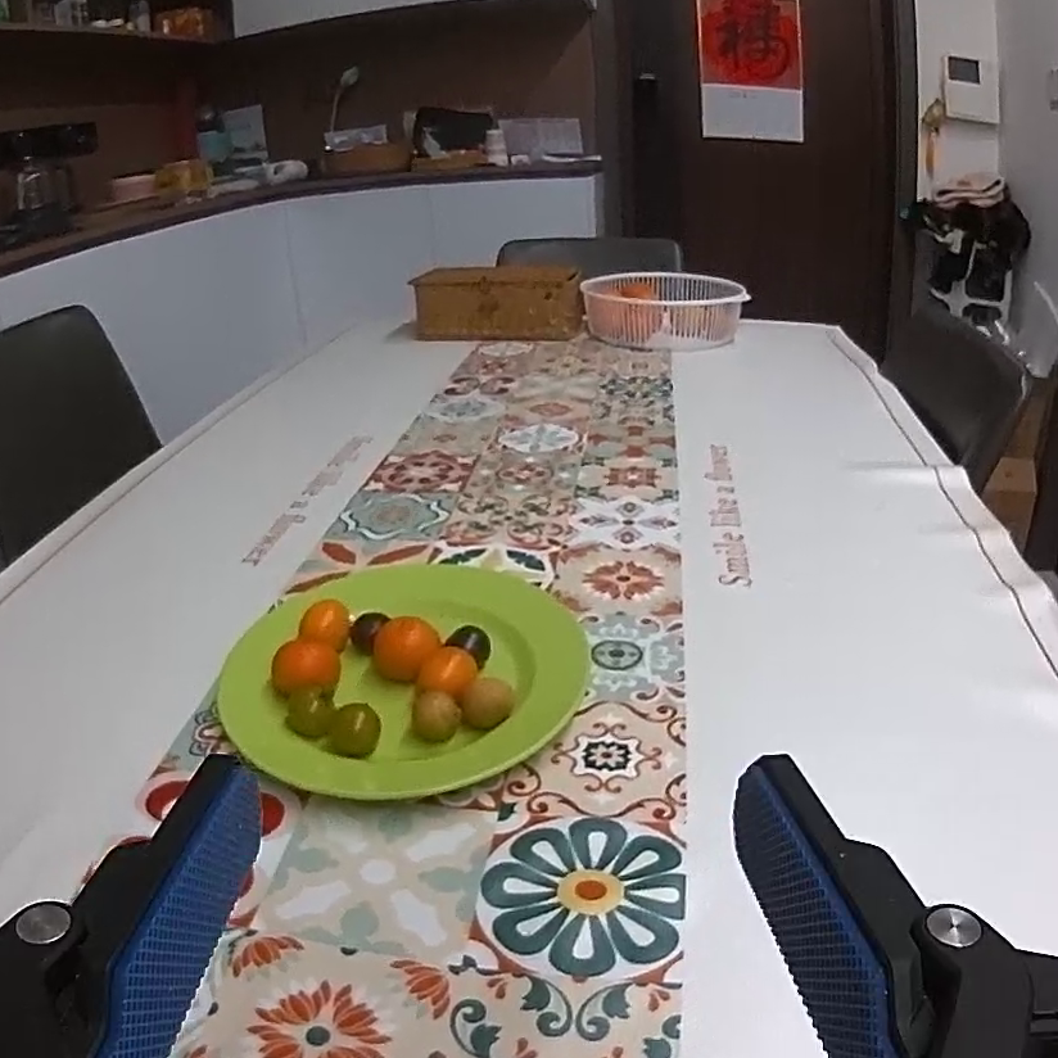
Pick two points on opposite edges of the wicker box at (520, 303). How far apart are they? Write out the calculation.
True span ≈ 26.1 cm
Edges: (416, 303), (581, 303)
Span in the image = 581 - 416 = 165 px
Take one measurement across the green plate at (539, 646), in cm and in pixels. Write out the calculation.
True span ≈ 21.8 cm
Edges: (218, 682), (586, 682)
Span in the image = 586 - 218 = 368 px
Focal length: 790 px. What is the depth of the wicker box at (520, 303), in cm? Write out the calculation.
Distance from the camera = focal length · true span / span in the image = 790 · 26.1 / 165 = 125.0 cm
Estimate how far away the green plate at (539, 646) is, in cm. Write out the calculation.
Distance from the camera = focal length · true span / span in the image = 790 · 21.8 / 368 = 46.8 cm
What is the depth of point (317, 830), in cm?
37.3
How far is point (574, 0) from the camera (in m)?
1.801
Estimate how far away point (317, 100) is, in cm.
218.3
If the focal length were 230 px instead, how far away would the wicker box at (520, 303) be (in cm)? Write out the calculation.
Distance from the camera = focal length · true span / span in the image = 230 · 26.1 / 165 = 36.4 cm
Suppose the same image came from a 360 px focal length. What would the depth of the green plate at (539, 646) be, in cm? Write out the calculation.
Distance from the camera = focal length · true span / span in the image = 360 · 21.8 / 368 = 21.3 cm
